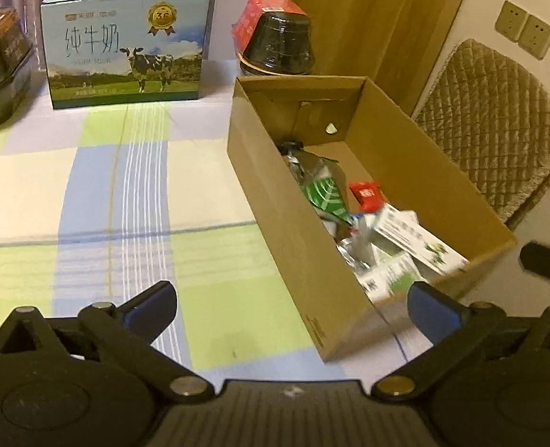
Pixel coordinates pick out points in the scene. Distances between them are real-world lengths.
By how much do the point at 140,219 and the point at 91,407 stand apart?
39.4cm

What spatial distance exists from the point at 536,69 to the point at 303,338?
0.784 metres

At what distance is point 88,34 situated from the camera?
0.437 metres

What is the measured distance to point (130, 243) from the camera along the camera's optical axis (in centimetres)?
39.7

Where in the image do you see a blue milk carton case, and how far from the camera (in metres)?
[124, 44], 0.474 metres

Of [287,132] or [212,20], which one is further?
[212,20]

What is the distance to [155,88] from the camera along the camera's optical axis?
0.557m

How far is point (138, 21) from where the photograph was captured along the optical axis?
1.475 feet

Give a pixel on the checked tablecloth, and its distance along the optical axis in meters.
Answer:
(63, 201), 0.410 meters

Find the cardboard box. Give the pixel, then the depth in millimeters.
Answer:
(300, 229), 328 millimeters

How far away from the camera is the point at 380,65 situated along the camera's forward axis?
0.860 meters

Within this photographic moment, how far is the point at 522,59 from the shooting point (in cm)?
62.6

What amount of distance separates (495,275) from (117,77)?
0.998 m

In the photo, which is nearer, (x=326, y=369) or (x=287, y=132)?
(x=326, y=369)

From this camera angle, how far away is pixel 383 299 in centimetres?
25.1

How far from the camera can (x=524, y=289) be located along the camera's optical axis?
28.98 inches

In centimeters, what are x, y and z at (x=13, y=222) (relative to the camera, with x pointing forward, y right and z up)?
(37.1, -34.3, -0.5)

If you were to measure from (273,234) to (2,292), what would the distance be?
0.332 m

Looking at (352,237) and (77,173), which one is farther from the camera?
(77,173)

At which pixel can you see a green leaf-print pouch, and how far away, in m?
(324,194), 0.408 m

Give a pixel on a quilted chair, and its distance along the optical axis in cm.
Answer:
(499, 125), 68.1 cm

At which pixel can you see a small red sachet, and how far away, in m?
[366,194], 0.495 m

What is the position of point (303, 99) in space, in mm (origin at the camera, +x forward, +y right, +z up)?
(487, 40, 178)
